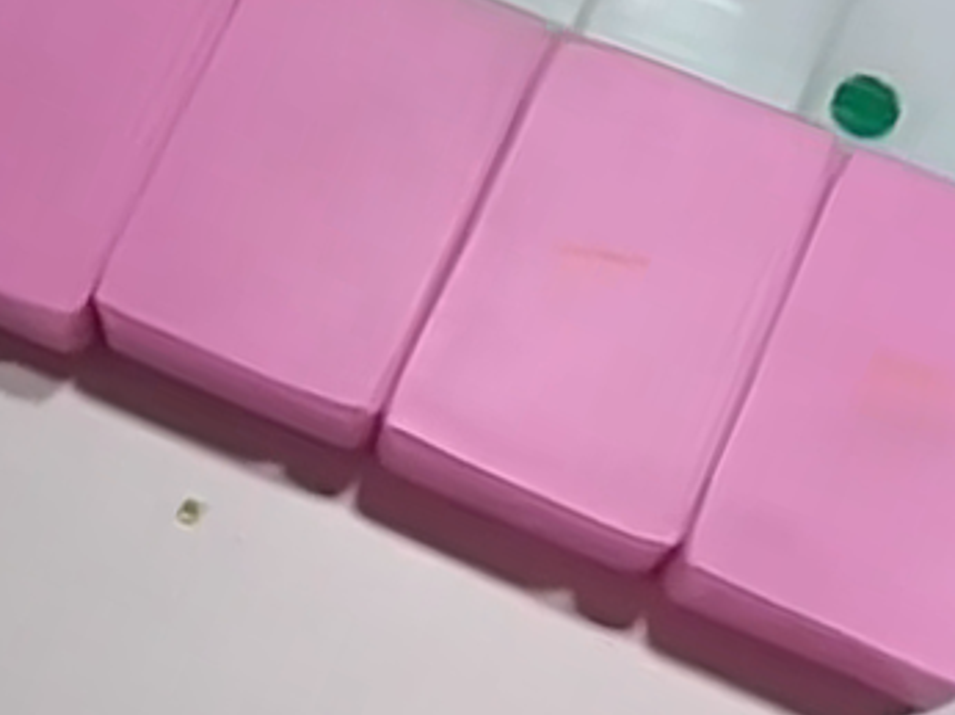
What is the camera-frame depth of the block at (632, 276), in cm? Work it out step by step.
Edges: (707, 84), (513, 529)
Actual span across the line of sight: about 7.3 cm
Apparent span = sqrt((707 - 513)^2 + (529 - 84)^2) = 485 px
Focal length: about 1730 px
Depth = focal length * actual span / apparent span = 1730 * 7.3 / 485 = 26.0 cm
